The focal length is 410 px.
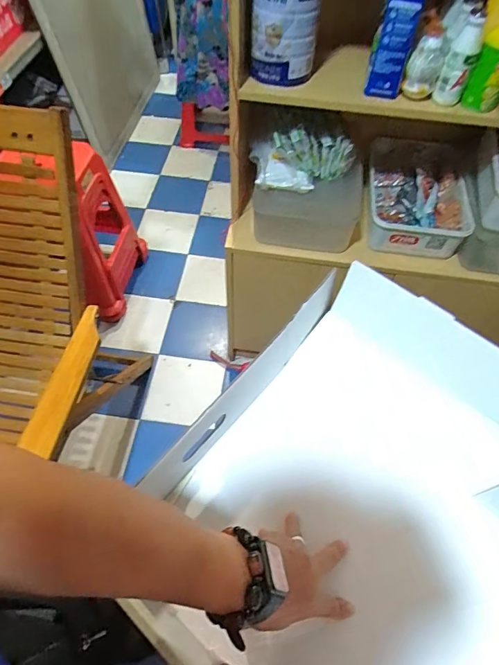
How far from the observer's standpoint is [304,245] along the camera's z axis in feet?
3.236

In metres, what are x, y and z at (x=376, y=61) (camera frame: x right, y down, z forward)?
(0.226, -0.483, 0.736)

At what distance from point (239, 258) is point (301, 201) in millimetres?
197

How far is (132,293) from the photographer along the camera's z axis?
1612 mm

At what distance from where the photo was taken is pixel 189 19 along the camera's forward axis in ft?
5.561

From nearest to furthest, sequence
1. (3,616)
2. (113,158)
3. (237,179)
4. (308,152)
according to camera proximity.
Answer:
(3,616)
(308,152)
(237,179)
(113,158)

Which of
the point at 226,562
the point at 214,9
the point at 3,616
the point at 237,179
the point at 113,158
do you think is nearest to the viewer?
the point at 226,562

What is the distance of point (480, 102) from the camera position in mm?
763

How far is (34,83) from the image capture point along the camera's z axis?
4.820 feet

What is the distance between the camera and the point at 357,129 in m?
1.115

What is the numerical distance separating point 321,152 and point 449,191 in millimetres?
343

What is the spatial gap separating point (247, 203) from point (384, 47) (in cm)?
43.1

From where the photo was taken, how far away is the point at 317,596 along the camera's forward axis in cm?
39.6

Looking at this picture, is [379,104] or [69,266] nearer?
[379,104]

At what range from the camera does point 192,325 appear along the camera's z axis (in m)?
1.564

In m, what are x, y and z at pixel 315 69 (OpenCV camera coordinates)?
(0.133, -0.528, 0.829)

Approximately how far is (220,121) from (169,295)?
39.16 inches

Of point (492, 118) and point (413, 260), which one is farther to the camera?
point (413, 260)

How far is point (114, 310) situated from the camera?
1470mm

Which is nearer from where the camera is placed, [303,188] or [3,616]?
[3,616]

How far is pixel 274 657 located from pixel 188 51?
6.557 feet

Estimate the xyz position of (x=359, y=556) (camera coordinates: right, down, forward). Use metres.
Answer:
(0.130, 0.265, 0.487)

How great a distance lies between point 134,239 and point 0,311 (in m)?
0.644
